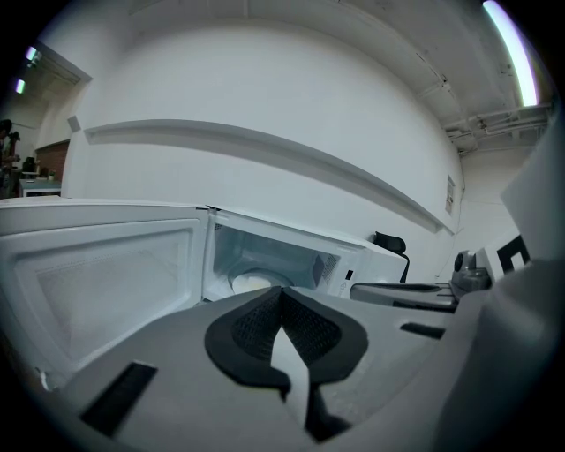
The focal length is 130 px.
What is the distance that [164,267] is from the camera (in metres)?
0.18

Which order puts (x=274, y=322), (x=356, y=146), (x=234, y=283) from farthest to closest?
(x=356, y=146) > (x=234, y=283) > (x=274, y=322)

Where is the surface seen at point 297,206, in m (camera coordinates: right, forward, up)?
(0.122, 1.004, 0.136)

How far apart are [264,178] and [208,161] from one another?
442mm

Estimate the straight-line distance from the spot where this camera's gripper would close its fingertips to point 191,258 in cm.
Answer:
22.7

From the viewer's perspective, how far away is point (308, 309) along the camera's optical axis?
0.07 m

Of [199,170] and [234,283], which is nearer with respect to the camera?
[234,283]

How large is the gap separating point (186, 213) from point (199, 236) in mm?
63

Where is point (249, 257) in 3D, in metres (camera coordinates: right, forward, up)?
(-0.137, 0.542, -0.140)

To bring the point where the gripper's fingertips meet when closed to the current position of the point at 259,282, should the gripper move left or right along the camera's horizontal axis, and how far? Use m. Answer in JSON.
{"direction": "left", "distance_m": 0.069}

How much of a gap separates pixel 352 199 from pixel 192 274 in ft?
3.87

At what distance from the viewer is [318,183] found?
3.270 feet

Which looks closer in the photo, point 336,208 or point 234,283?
point 234,283

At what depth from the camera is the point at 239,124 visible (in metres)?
0.72

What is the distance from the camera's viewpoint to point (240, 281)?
345 millimetres

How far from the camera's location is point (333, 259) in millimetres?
296

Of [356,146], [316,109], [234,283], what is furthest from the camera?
[356,146]

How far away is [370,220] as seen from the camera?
3.639 feet

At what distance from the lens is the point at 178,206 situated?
17.8 cm

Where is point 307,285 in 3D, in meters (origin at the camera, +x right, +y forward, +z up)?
(0.089, 0.432, -0.213)

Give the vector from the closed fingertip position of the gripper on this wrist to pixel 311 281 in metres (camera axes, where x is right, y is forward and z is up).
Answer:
(0.090, 0.310, -0.138)

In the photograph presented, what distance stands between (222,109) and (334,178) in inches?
37.85

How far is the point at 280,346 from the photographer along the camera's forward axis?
23.1cm

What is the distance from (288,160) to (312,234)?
0.85 metres

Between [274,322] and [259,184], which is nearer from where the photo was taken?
[274,322]

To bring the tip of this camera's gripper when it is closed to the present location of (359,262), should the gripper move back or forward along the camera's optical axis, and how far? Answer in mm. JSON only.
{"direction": "forward", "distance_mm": 136}

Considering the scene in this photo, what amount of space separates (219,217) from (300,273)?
388 mm
